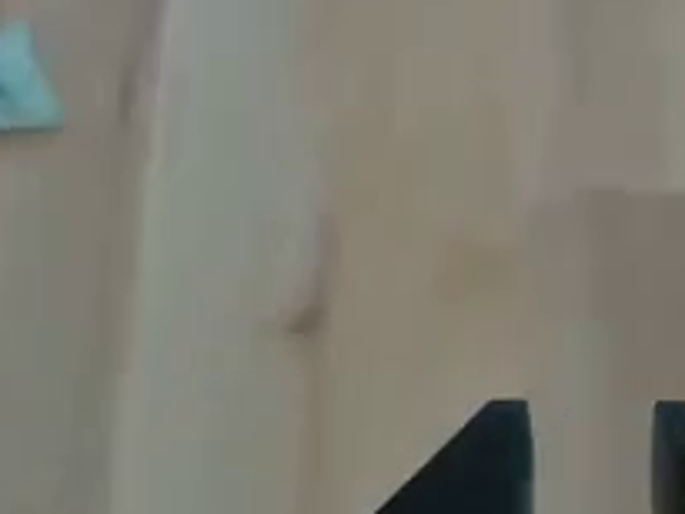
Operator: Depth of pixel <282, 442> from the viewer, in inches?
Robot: I'd say 9.6in.
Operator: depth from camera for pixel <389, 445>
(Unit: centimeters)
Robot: It's roughly 23.9cm from the lens.
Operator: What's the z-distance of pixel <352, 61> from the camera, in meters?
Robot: 0.273m, roughly.
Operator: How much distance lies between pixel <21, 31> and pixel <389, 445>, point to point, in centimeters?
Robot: Just about 14.4cm.
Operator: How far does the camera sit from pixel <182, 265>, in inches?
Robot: Pixel <182, 265> sits about 10.4in away.
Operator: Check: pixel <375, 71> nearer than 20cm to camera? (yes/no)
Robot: no
